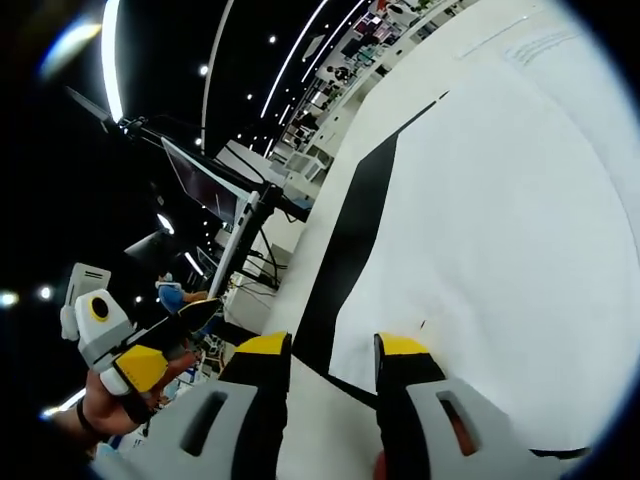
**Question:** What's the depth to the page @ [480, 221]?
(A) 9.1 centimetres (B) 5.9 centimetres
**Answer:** A

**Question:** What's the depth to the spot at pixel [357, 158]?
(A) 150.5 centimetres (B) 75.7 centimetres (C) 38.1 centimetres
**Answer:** C

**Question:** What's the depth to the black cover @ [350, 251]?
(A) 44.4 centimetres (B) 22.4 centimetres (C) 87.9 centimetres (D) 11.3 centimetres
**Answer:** B

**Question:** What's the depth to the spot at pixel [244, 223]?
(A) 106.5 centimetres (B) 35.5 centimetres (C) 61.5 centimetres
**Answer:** B

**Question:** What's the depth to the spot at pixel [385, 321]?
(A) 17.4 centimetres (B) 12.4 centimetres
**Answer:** B

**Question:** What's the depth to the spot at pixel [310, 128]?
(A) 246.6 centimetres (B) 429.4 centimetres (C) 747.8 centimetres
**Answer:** B

